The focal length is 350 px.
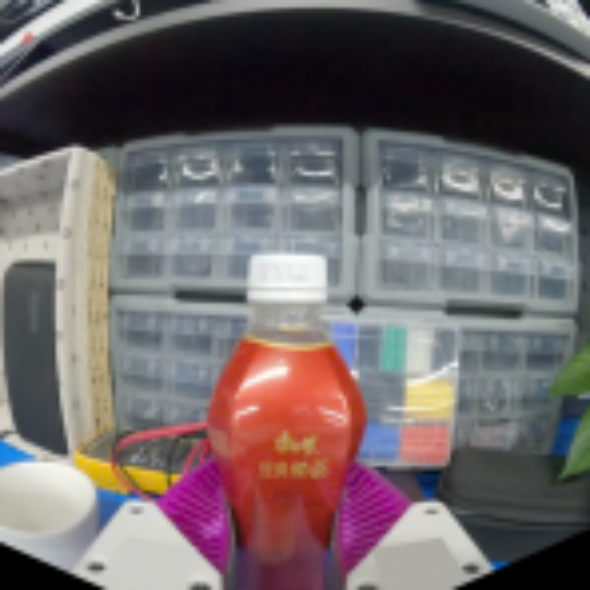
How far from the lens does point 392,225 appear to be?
13.24 inches

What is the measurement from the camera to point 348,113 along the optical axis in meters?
0.418

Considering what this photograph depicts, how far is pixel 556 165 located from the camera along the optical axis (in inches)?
12.06

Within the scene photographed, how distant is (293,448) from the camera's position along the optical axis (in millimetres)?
89

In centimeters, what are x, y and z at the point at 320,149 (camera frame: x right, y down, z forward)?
(2.8, -15.2, 34.0)

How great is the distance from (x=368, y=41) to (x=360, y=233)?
193 mm

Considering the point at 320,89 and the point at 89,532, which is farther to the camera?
the point at 320,89

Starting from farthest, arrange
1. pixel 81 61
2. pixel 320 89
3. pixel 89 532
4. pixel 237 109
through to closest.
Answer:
pixel 237 109 > pixel 320 89 > pixel 81 61 > pixel 89 532

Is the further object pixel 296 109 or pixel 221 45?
pixel 296 109

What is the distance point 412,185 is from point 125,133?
17.00 inches

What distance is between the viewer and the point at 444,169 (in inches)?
12.97

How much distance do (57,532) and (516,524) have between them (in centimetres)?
29.5

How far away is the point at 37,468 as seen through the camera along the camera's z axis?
0.168 meters

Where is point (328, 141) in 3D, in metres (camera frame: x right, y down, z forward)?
(0.036, -0.160, 0.338)

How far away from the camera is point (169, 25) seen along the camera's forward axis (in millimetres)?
217

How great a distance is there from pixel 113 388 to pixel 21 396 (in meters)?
0.122

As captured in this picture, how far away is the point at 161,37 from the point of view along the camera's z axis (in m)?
0.233
